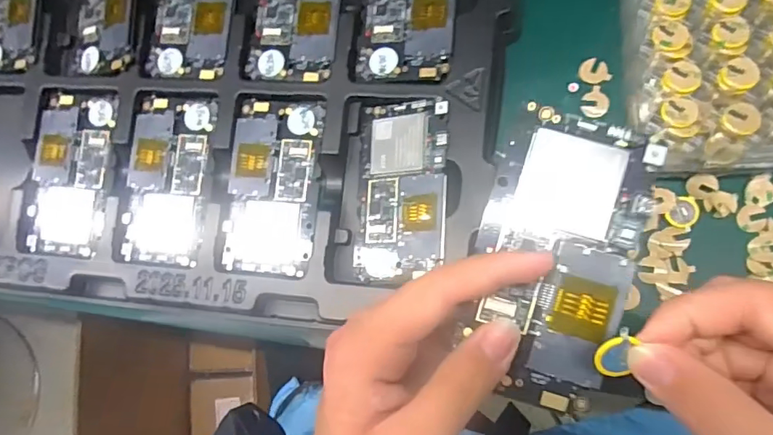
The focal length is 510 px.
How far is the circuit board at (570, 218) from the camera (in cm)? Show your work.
Edge pixels: (591, 122), (518, 399)
Real size: about 12.6 cm
Size in the image = sqrt((591 - 518)^2 + (399 - 122)^2) = 286 px
Distance = focal length * real size / size in the image = 510 * 12.6 / 286 = 22.5 cm
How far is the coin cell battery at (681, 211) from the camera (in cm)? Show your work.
Edge pixels: (663, 214), (700, 214)
Real size: about 2.4 cm
Size in the image = 700 - 663 = 37 px
Distance = focal length * real size / size in the image = 510 * 2.4 / 37 = 33.1 cm
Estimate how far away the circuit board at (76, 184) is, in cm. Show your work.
Edge pixels: (79, 91), (58, 256)
Real size: about 13.0 cm
Size in the image = sqrt((79 - 58)^2 + (256 - 91)^2) = 166 px
Distance = focal length * real size / size in the image = 510 * 13.0 / 166 = 39.9 cm
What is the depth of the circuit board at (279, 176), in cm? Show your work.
Edge pixels: (281, 99), (263, 274)
Real size: about 12.7 cm
Size in the image = sqrt((281 - 263)^2 + (274 - 99)^2) = 176 px
Distance = focal length * real size / size in the image = 510 * 12.7 / 176 = 36.8 cm
